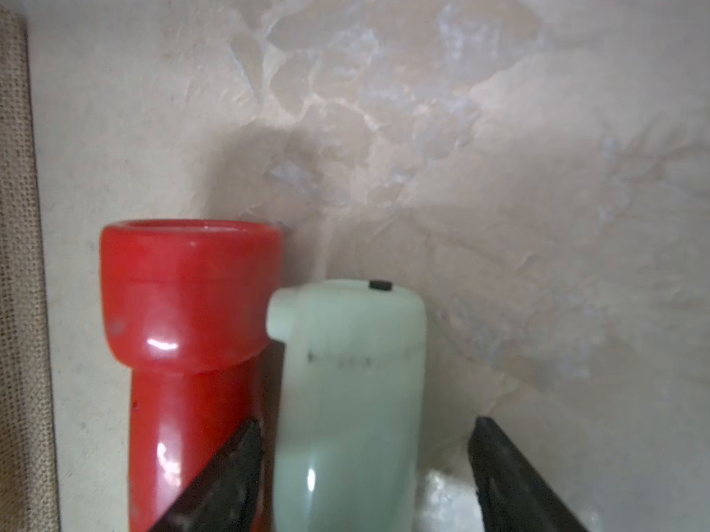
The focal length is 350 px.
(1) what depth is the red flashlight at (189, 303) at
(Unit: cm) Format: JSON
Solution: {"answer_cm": 8}
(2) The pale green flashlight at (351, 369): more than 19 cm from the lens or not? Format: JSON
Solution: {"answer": false}
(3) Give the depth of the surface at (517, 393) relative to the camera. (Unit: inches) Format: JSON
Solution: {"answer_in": 4}
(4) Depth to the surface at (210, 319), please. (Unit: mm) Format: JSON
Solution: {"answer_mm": 86}
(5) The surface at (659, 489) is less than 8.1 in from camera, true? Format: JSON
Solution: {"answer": true}
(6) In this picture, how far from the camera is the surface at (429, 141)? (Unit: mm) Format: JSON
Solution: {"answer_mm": 100}
